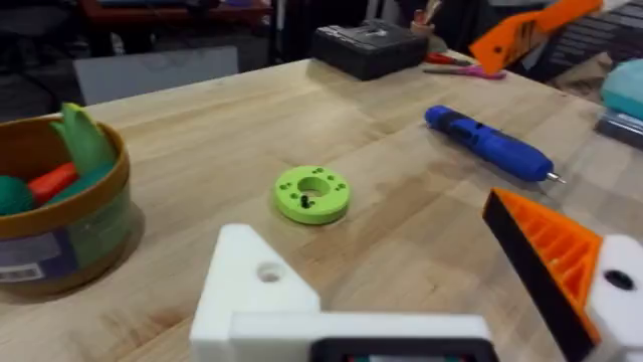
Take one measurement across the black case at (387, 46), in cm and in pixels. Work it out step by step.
Real size ≈ 25.7 cm
Edge pixels: (316, 57), (427, 41)
Size in pixels = √((427 - 316)² + (57 - 41)²) = 112 px
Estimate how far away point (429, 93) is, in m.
0.74
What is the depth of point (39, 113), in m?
2.04
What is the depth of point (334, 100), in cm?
66.2
